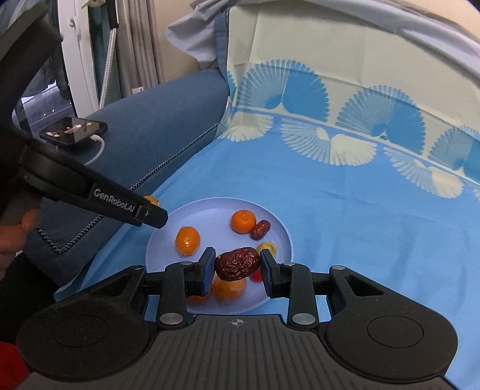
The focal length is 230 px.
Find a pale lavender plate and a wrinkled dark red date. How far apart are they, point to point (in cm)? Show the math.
Pale lavender plate: at (209, 215), depth ~ 36.1 cm
Wrinkled dark red date: at (237, 264), depth ~ 13.2 cm
Difference across the image ~ 4.9 cm
Depth difference = 36.1 - 13.2 = 22.9 cm
Straight-line distance = sqrt(difference across the image**2 + depth difference**2) = sqrt(4.9**2 + 22.9**2) = 23.4 cm
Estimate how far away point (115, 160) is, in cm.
32.1
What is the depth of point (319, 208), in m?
0.383
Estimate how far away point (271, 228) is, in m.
0.331
